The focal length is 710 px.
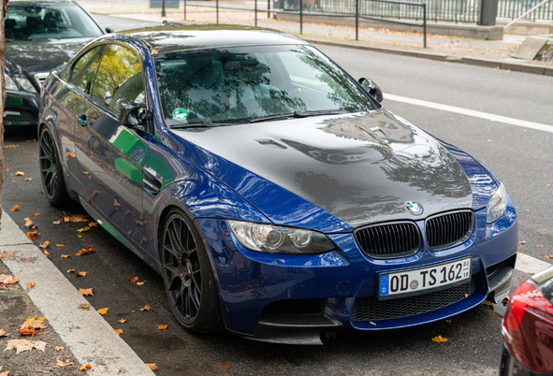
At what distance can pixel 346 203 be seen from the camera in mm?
3748

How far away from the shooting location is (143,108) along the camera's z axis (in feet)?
15.7

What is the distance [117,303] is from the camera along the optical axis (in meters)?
4.65

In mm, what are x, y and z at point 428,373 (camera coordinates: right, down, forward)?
(782, 958, 3672)

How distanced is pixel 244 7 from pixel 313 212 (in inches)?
995

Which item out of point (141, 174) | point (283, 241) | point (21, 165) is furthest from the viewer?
point (21, 165)

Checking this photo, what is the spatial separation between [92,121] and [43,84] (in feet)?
5.61

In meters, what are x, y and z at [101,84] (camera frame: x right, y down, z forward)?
(-1.36, -0.81, 5.57)

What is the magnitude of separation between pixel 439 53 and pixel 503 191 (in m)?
12.6

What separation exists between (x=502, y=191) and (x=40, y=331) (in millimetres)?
2871

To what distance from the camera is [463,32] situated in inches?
787

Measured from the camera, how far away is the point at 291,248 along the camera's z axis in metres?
3.59

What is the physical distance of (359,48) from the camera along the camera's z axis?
1848cm

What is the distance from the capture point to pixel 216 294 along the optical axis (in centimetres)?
382

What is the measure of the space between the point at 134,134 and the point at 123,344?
1469 mm

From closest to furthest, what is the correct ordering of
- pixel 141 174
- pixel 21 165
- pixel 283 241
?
pixel 283 241 → pixel 141 174 → pixel 21 165

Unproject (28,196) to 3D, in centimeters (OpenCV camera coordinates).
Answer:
(-241, 9, 694)

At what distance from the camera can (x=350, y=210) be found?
370cm

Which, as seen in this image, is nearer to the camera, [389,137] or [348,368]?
[348,368]

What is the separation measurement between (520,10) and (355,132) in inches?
709

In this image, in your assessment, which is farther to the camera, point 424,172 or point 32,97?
point 32,97

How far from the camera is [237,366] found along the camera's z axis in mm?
3812
